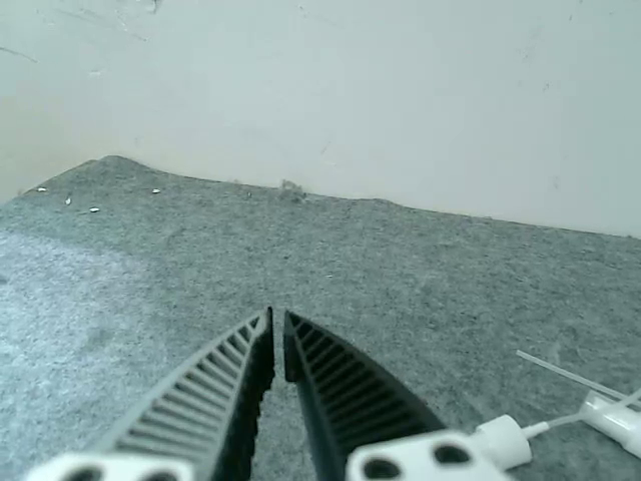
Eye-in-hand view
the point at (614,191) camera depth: 46.5 centimeters
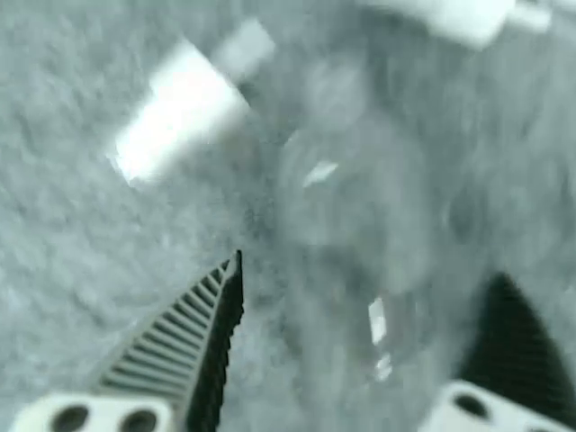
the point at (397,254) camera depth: 12.4 centimeters
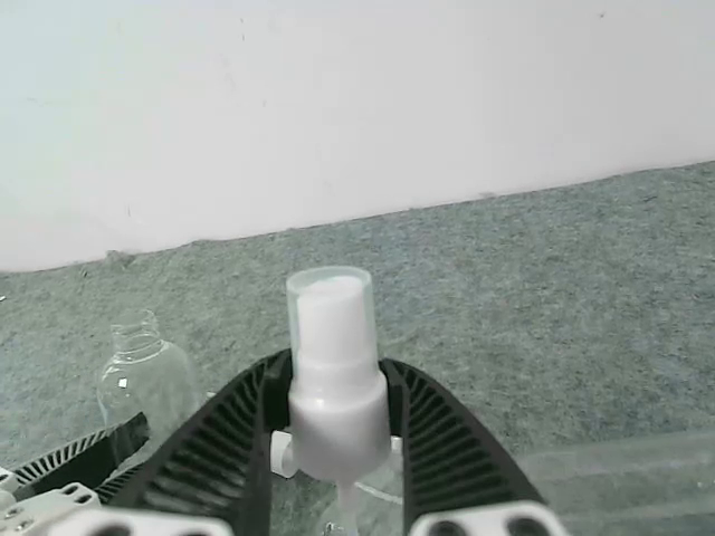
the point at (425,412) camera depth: 10.6 centimeters
